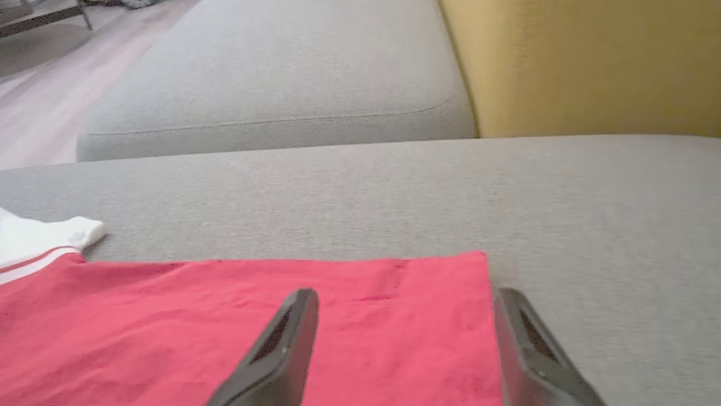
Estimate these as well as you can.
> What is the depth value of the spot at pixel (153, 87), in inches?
about 27.2 in
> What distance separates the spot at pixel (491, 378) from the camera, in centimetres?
about 21.6 cm
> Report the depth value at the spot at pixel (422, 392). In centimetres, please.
about 22.1 cm
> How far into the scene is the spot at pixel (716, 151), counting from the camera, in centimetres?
about 40.6 cm
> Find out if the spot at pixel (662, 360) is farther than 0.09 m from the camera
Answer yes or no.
yes
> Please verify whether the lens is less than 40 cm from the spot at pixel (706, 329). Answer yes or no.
yes
